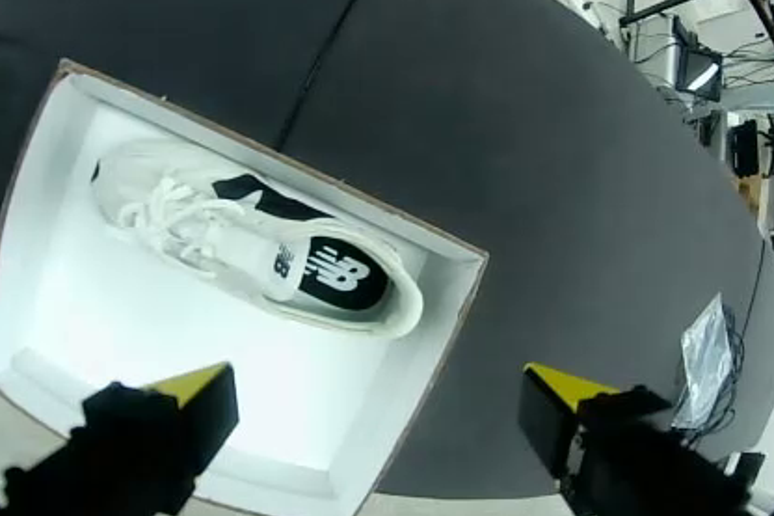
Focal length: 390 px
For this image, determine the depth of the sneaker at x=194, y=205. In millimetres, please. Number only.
259
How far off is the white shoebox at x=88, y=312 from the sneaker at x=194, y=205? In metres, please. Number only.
0.190
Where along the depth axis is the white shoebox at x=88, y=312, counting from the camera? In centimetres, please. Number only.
30.9
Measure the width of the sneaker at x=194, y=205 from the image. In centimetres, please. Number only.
8.2
